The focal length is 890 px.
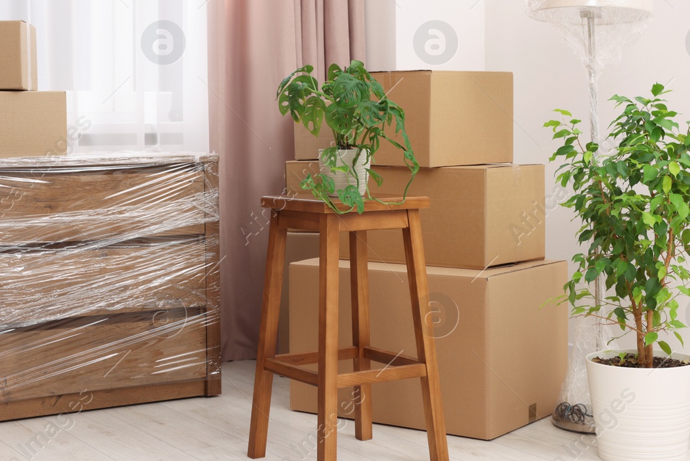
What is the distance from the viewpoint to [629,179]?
2007mm

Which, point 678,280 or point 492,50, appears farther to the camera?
point 492,50

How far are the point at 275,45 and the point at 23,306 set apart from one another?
1.24m

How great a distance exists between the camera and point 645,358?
2067 millimetres

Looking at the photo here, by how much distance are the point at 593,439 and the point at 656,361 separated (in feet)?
0.81

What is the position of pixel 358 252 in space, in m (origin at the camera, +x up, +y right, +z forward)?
(-0.05, 0.03, 2.11)

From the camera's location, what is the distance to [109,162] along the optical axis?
234 cm

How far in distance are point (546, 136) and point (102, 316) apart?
5.09 ft

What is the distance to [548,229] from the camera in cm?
300

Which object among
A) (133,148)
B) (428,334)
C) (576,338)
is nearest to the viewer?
(428,334)

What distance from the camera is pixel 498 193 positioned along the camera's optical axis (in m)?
2.21

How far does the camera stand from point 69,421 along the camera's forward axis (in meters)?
2.31

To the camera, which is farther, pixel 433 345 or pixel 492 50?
pixel 492 50

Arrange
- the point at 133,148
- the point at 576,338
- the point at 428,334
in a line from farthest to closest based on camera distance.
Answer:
the point at 133,148, the point at 576,338, the point at 428,334

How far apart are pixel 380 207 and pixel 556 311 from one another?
757mm

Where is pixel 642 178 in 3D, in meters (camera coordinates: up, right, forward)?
(0.12, 0.64, 1.96)

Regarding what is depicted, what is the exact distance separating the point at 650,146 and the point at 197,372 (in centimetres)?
135

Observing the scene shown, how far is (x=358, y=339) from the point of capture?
2.16 metres

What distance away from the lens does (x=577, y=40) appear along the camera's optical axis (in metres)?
2.35

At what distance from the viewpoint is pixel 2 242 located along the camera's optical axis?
7.36 feet

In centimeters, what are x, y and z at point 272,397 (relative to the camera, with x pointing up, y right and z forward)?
(-49, -21, 261)

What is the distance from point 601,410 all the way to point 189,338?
1.11 meters

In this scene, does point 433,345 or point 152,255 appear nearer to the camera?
point 433,345
